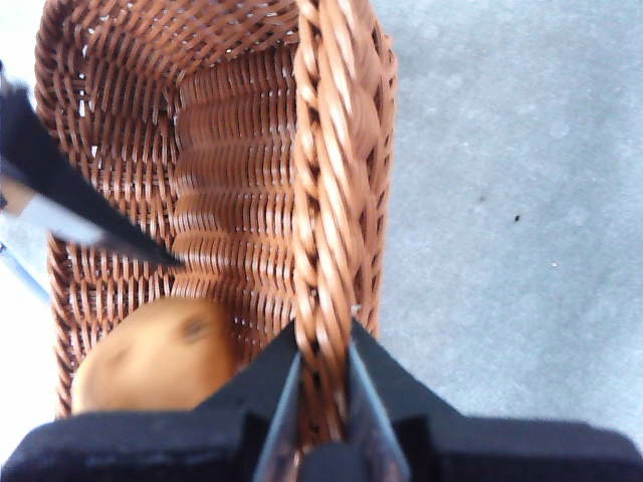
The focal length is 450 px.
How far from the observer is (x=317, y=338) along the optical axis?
0.109 meters

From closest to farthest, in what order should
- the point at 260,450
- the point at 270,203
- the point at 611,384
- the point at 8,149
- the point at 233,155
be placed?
the point at 260,450 → the point at 8,149 → the point at 270,203 → the point at 233,155 → the point at 611,384

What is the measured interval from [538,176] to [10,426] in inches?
20.25

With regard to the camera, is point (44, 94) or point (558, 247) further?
point (558, 247)

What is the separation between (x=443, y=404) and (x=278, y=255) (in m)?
0.133

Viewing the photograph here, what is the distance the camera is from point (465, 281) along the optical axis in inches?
11.55

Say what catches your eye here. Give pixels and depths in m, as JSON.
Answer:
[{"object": "potato", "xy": [152, 357], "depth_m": 0.191}]

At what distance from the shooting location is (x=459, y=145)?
0.303 m

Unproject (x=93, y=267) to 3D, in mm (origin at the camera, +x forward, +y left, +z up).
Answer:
(237, 123, -15)

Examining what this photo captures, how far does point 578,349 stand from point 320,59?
240mm

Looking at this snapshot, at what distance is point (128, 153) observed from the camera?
10.00 inches

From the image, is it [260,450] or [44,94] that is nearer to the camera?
[260,450]

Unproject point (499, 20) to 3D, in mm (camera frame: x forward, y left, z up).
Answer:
(301, -113, 145)

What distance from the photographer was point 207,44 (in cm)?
23.6

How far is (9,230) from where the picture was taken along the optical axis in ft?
1.504

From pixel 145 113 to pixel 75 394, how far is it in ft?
0.505

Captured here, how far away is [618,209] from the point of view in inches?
10.48

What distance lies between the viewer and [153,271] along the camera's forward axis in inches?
9.93
